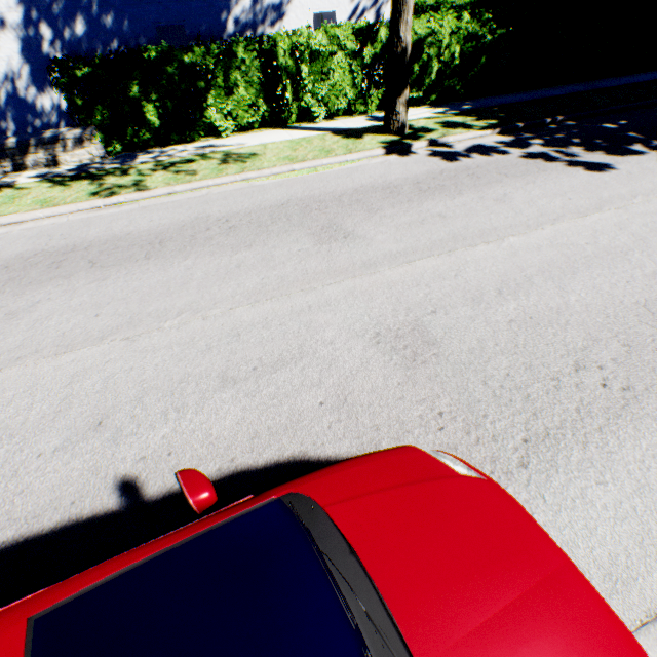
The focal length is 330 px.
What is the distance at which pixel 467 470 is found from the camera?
2115mm

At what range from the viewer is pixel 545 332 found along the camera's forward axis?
3.80 meters

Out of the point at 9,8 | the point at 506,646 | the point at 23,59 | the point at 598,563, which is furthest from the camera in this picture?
the point at 23,59

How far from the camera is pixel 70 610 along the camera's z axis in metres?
1.10

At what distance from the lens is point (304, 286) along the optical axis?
4.62 meters

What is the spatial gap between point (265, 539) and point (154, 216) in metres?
6.69

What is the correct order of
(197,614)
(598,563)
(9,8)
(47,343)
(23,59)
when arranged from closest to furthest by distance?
(197,614), (598,563), (47,343), (9,8), (23,59)

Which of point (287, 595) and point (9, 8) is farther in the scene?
point (9, 8)

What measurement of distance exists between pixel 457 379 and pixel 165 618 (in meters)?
3.00

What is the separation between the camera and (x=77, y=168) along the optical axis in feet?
27.3

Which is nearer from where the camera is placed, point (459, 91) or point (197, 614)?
point (197, 614)

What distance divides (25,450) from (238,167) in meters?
6.86

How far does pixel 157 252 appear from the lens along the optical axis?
5.48 m

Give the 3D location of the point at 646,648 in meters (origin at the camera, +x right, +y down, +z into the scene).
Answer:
(1.93, 1.94, 2.00)

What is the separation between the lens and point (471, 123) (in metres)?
9.32

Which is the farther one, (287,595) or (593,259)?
(593,259)

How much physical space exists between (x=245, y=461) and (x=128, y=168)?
8424 millimetres

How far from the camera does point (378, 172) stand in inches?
292

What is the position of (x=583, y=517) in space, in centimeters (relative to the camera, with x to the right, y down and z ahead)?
(193, 143, 249)

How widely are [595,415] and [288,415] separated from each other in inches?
113

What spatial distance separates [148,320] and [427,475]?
390 cm

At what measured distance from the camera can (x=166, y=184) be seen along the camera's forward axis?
729cm

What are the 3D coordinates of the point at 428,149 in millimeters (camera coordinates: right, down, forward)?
(2549, -4563, 8367)
